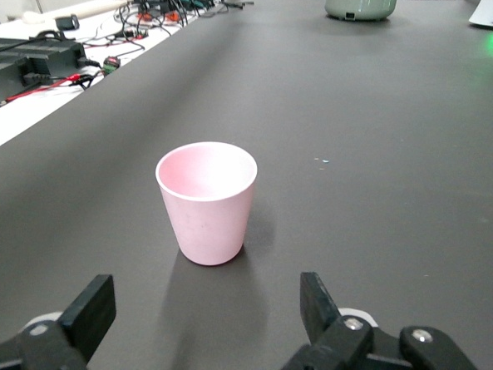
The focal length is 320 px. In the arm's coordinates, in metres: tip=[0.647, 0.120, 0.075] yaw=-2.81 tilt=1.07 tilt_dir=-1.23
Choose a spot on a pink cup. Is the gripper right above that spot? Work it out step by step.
Pink cup: at (205, 179)
Spot straight below the gripper: (217, 365)
Offset right in the image ~ -0.010 m
Offset up in the image ~ 0.128 m
Image right, in the arm's axes = (cos(yaw), sin(yaw)) = (cos(-2.81), sin(-2.81)) = (-0.946, -0.326)
Image up, in the arm's axes = (-sin(yaw), cos(yaw)) = (0.326, -0.946)
Move = offset right * image right + offset up * image up = -0.010 * (-0.946, -0.326) + 0.128 * (0.326, -0.946) = (0.051, -0.118) m
Target = tip + move = (0.647, 0.120) + (0.051, -0.118) = (0.698, 0.002) m
Length of the move = sqrt(0.051**2 + (-0.118)**2) = 0.129 m
Lined up (within 0.02 m)? 0.129 >= 0.02, so no
